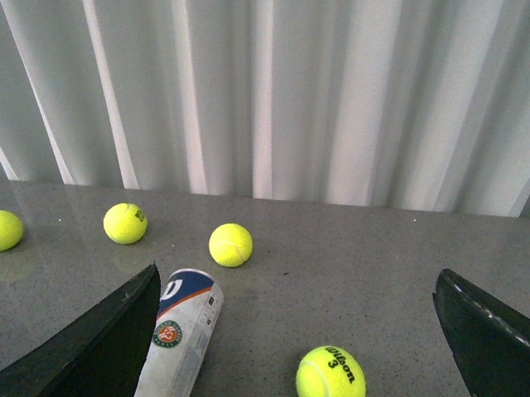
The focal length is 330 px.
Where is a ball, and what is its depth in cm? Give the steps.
Position in the image: (328, 371)
Edge pixels: (297, 371), (362, 371)
Span in the image = 362 - 297 = 65 px
Physical span ≈ 6.2 cm
Depth = focal length × physical span / span in the image = 330 × 6.2 / 65 = 31.5 cm
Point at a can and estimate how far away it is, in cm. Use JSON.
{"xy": [192, 299], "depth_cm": 37.0}
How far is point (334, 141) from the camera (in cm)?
64.9
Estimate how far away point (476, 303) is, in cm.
8.2
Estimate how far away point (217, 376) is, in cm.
36.8
